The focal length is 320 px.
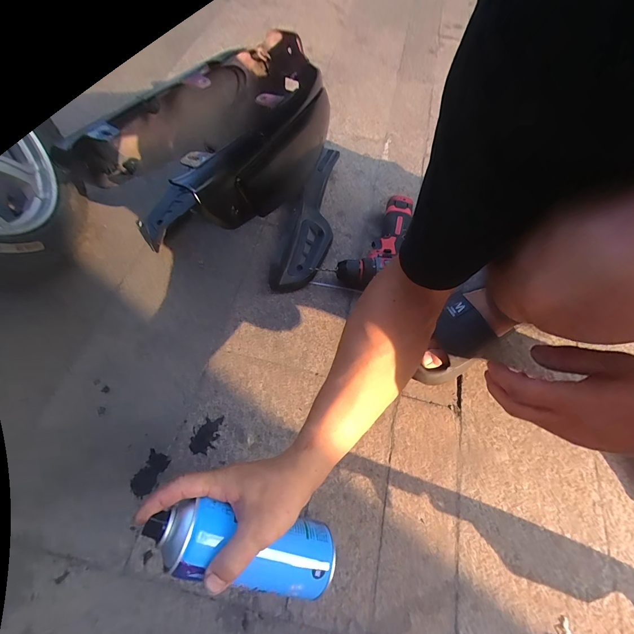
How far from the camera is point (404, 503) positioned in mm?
438

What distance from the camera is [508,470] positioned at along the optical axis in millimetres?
464

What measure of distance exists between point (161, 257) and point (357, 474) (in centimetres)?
48.2

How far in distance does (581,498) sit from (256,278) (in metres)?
0.591

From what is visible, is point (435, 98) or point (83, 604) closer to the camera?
point (83, 604)

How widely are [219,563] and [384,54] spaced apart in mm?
1208

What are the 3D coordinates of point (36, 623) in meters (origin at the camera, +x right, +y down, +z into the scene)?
(-0.315, 0.345, 0.362)

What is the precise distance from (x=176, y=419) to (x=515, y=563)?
49.2cm

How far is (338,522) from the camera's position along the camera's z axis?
42.4 cm

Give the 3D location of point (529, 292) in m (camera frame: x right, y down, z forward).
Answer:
(0.151, -0.017, 0.229)

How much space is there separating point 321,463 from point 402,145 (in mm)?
746

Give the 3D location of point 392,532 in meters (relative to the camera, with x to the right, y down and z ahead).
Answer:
(0.100, 0.283, 0.422)

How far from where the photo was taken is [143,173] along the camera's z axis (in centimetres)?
44.8

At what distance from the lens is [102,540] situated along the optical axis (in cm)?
39.8

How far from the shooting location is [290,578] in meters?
0.293

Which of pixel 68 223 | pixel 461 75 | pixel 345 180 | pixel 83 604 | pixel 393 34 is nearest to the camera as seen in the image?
pixel 461 75

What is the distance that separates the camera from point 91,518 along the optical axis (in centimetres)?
40.6

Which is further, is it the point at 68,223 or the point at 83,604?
the point at 68,223

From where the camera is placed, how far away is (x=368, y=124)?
79.6cm

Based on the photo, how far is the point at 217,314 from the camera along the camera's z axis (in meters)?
0.544

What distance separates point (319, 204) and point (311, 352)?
1.030ft

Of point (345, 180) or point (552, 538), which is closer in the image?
point (552, 538)

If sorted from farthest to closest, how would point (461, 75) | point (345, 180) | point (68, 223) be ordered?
1. point (345, 180)
2. point (68, 223)
3. point (461, 75)
